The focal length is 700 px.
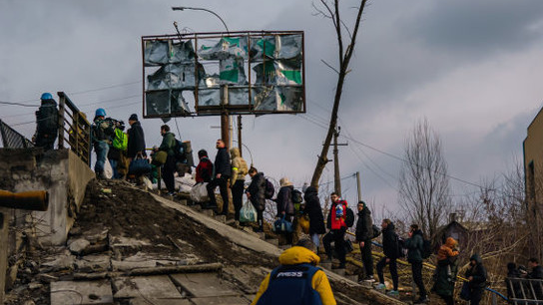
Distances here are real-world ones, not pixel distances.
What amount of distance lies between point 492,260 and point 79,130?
12842 millimetres

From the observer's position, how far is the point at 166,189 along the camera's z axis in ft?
53.4

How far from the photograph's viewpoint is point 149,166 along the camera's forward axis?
15708 millimetres

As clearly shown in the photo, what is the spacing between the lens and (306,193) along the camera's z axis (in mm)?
14357

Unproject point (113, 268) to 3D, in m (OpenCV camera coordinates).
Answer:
(-2.42, 1.78, 10.67)

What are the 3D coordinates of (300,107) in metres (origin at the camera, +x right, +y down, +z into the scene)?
(0.91, -1.41, 21.80)

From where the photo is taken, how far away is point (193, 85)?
21546 millimetres

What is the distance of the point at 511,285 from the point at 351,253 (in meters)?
6.02

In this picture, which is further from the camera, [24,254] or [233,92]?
[233,92]

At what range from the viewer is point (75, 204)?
1227 cm

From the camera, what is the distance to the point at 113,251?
11402 millimetres

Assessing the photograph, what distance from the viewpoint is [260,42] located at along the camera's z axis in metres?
21.8

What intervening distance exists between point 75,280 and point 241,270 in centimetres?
280

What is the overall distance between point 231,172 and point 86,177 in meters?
3.26

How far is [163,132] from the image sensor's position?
52.3ft

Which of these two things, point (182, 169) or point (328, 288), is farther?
point (182, 169)

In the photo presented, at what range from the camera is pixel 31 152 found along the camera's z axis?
1172 centimetres

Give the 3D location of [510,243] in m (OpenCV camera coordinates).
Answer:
(7.27, 2.78, 21.66)

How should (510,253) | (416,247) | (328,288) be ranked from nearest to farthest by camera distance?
(328,288)
(416,247)
(510,253)

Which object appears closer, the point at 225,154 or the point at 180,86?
the point at 225,154

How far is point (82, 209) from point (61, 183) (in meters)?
1.06

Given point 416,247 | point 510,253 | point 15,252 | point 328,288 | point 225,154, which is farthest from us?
point 510,253

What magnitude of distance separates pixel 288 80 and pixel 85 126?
8716mm
